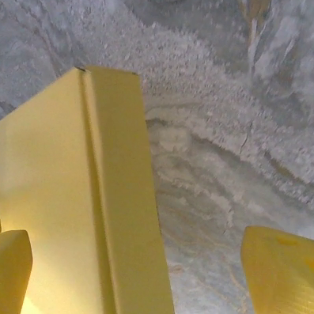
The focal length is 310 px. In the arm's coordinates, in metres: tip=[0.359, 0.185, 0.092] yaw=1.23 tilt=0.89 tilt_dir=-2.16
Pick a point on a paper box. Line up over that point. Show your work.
Paper box: at (69, 197)
Spot straight below the gripper: (263, 175)
Error right in the picture ≈ -0.059 m
Error up in the picture ≈ -0.010 m
Picture right, in the arm's axes = (cos(yaw), sin(yaw)) = (cos(1.23), sin(1.23)) = (0.334, 0.942)
Picture up, in the arm's axes = (-sin(yaw), cos(yaw)) = (-0.942, 0.334)
Move = error right * picture right + error up * picture up = -0.059 * (0.334, 0.942) + (-0.010) * (-0.942, 0.334) = (-0.010, -0.059) m
New position = tip + move = (0.359, 0.185) + (-0.010, -0.059) = (0.349, 0.126) m
Length of the move = sqrt((-0.010)^2 + (-0.059)^2) = 0.060 m
Lined up to begin with (within 0.02 m)? 0.060 >= 0.02, so no
